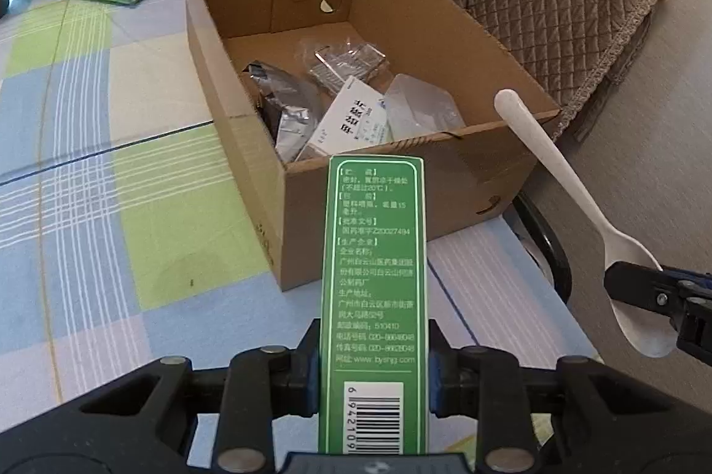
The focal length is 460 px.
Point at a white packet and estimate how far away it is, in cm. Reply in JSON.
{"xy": [352, 123], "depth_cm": 34.8}
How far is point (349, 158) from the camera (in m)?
0.141
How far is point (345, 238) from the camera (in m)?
0.130
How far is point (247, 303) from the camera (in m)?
0.317
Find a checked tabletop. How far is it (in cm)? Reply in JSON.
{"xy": [48, 172], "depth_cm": 34.4}
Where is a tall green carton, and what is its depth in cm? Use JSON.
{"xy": [375, 295], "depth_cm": 12.4}
